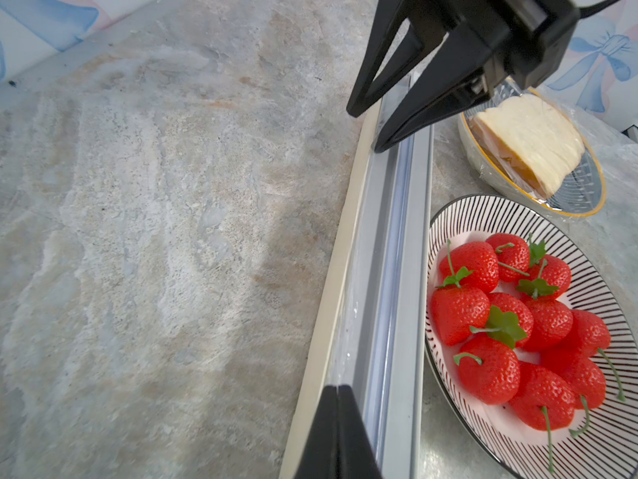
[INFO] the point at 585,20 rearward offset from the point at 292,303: 23.6 centimetres
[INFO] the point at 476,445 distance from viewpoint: 17.7 centimetres
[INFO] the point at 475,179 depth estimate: 30.0 centimetres
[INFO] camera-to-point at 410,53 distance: 18.1 centimetres
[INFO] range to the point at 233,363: 16.8 centimetres
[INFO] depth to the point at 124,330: 16.3 centimetres
